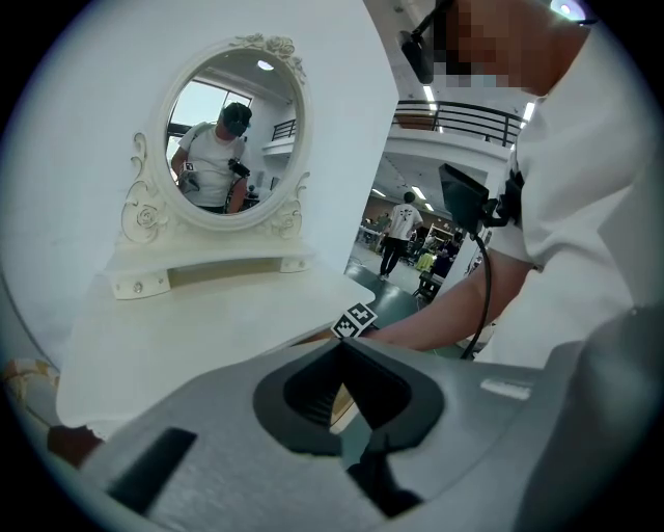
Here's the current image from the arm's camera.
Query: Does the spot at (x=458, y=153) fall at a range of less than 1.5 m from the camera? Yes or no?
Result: No
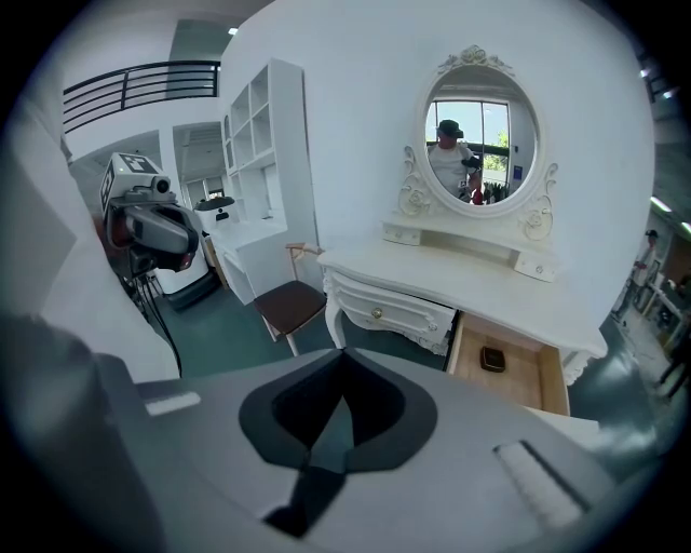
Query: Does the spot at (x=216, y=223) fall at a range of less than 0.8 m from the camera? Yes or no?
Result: No
